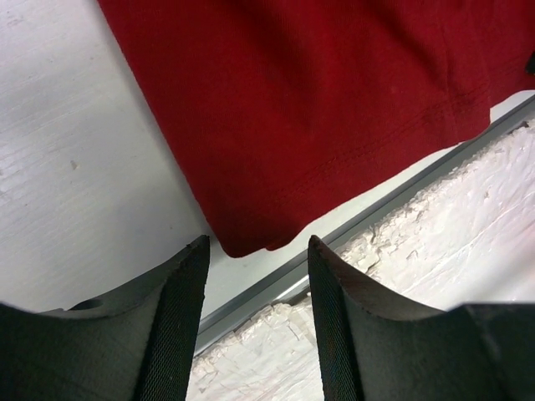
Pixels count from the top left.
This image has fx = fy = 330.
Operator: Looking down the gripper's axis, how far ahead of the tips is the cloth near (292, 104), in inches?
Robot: About 1.4 in.
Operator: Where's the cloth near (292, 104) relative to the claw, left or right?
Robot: Right.
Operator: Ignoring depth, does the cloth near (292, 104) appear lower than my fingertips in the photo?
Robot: No.
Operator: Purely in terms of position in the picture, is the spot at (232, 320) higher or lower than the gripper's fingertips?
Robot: Lower.
